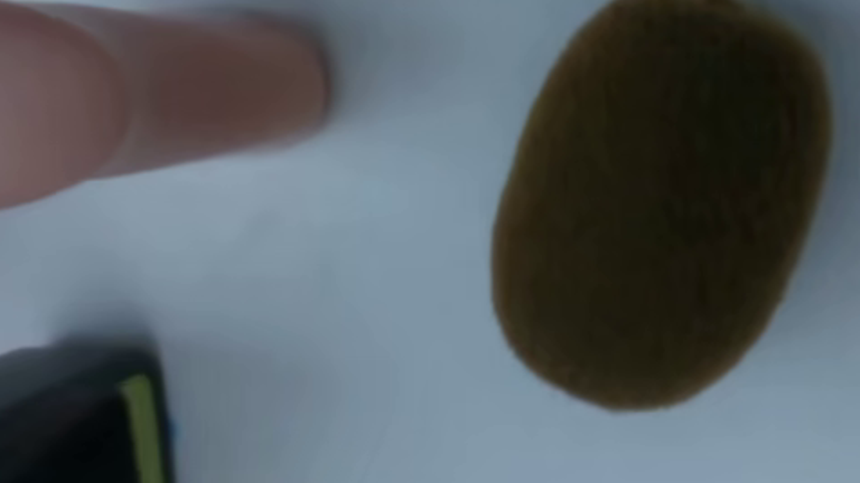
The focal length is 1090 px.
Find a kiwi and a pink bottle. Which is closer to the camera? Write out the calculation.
Kiwi: pixel (663, 198), depth ≈ 18.2 cm
Pink bottle: pixel (103, 98), depth ≈ 15.0 cm
Comparison: 15.0 < 18.2
Closer to the camera: pink bottle
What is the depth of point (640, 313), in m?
0.185
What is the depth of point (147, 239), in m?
0.245
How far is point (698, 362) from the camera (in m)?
0.186
